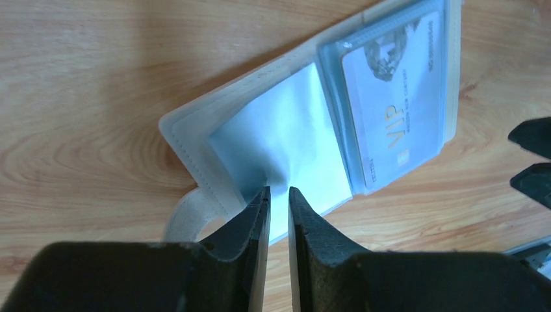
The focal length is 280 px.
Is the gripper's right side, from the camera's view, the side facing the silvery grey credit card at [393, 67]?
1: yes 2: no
1: yes
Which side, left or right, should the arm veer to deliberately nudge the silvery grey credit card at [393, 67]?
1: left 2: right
2: right
